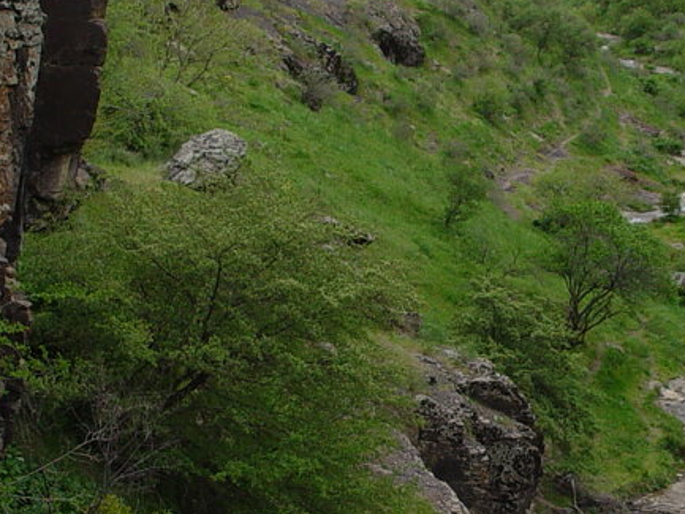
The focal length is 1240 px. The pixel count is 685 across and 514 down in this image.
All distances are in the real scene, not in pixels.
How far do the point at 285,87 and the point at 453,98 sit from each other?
14278mm

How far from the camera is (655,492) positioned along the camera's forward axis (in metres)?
36.5

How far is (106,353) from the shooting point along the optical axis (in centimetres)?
1925

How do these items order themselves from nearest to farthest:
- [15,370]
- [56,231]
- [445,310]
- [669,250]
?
[15,370]
[56,231]
[445,310]
[669,250]

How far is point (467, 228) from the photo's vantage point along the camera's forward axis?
1682 inches

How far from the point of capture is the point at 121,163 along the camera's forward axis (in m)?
28.7

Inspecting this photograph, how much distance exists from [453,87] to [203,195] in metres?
40.5

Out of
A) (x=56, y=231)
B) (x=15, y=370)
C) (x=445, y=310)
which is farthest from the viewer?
(x=445, y=310)

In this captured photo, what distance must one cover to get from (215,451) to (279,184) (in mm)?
4823

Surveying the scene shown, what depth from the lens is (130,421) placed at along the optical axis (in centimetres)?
1866

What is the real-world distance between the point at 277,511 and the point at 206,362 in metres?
2.72

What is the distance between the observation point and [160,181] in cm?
2367

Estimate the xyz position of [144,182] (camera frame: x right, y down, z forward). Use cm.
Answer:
(-353, -135, 2377)

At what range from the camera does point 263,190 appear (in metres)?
20.6

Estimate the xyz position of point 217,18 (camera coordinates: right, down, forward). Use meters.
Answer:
(-4.06, -8.03, 43.28)

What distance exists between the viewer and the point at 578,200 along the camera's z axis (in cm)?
4554

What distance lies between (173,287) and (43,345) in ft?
6.57

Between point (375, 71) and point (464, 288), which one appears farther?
point (375, 71)

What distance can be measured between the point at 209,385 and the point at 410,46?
140ft

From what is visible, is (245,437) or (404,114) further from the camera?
(404,114)

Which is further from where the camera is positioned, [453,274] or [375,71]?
[375,71]

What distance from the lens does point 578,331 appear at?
42098 millimetres

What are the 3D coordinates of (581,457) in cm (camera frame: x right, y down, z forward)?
(701, 593, 3590)
